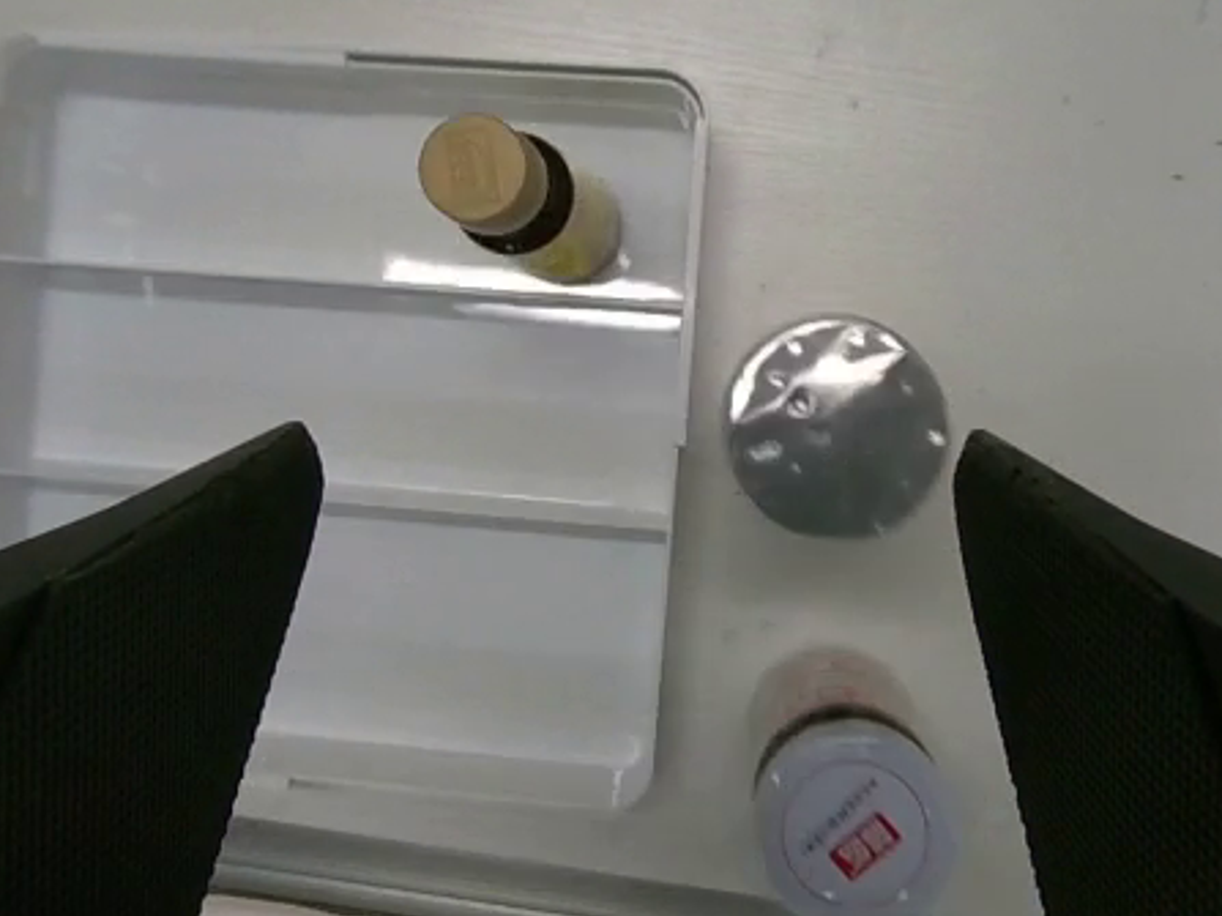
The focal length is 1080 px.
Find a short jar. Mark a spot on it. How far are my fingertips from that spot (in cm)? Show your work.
Where the fingertips would meet: pixel (633, 455), depth: about 14.9 cm
Short jar: pixel (843, 829), depth: about 32.2 cm
Ahead = object depth - fingertip depth = 32.2 - 14.9 = 17.3 cm
Right of the fingertips: about 5.6 cm
Down from the fingertips: about 13.2 cm
Straight-line distance = sqrt(ahead^2 + right^2 + down^2) = sqrt(17.3^2 + 5.6^2 + 13.2^2) = 22.5 cm
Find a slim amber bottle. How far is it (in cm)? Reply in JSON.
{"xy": [512, 192], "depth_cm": 26.8}
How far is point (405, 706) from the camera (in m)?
0.422
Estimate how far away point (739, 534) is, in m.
0.419
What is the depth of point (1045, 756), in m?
0.113
